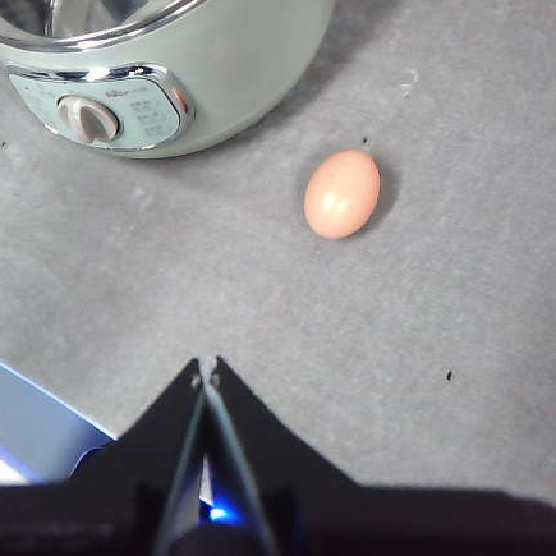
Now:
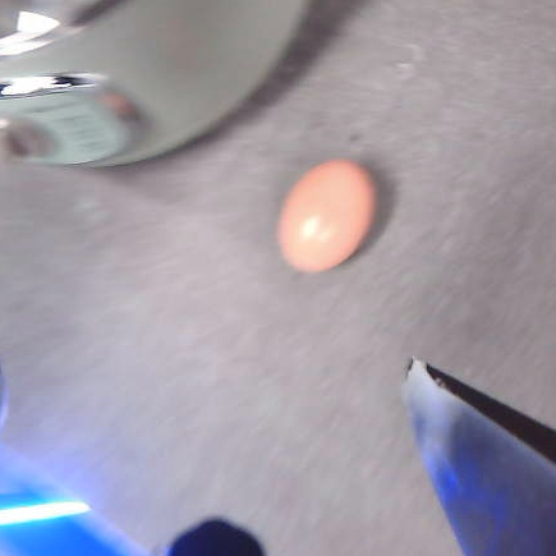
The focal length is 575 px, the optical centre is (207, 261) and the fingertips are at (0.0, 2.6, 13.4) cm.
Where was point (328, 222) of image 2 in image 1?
[344, 200]
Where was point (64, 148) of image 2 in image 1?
[131, 131]
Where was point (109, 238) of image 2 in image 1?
[156, 220]
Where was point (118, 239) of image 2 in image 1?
[164, 221]
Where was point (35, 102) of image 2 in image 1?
[111, 87]
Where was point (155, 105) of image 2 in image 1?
[204, 101]
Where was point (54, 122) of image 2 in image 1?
[126, 105]
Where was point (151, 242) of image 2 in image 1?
[193, 222]
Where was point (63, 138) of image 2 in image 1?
[132, 121]
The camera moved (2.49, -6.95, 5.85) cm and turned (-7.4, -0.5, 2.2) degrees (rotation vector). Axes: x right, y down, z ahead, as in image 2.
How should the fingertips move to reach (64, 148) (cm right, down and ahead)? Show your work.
Match in image 1: (131, 131)
Lens distortion: small
Corrected for the turn = (131, 131) rotated by (7.4, 0.5, -2.2) degrees = (127, 53)
Disparity in y = 53 - 148 = -95 px
Pixels from centre = 53 - 261 = -208 px
Depth = (focal length · move down - pixels from centre · move ahead) / disparity = (575 · (-6.95) - (-208) · 5.85) / (-95) = (-3996.25 - (-1216.8)) / (-95) = -2779.45 / (-95) = 29.3 cm
Right of the camera = (x - centre x) · depth / focal length = (64 - 207) · 29.3 / 575 = -7.3 cm
Down from the camera = (y - centre y) · depth / focal length = (148 - 261) · 29.3 / 575 = -5.8 cm
From the fingertips = (right, down, depth) - fingertips = (-7.3, -5.8, 29.3) - (0.0, 2.6, 13.4) = (-7.3, -8.4, 15.9) cm
If I closed now, would that point be between the fingertips? no
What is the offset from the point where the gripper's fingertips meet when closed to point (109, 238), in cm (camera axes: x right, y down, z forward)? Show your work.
Match in image 1: (156, 220)
Lens distortion: small
Corrected for the turn = (156, 220) rotated by (7.4, 0.5, -2.2) degrees = (157, 146)
Disparity in y = 146 - 238 = -92 px
Pixels from centre = 146 - 261 = -115 px
Depth = (focal length · move down - pixels from centre · move ahead) / disparity = (575 · (-6.95) - (-115) · 5.85) / (-92) = (-3996.25 - (-672.75)) / (-92) = -3323.5 / (-92) = 36.1 cm
Right of the camera = (x - centre x) · depth / focal length = (109 - 207) · 36.1 / 575 = -6.2 cm
Down from the camera = (y - centre y) · depth / focal length = (238 - 261) · 36.1 / 575 = -1.4 cm
From the fingertips = (right, down, depth) - fingertips = (-6.2, -1.4, 36.1) - (0.0, 2.6, 13.4) = (-6.2, -4.0, 22.7) cm
If I closed now, would that point be between the fingertips? no
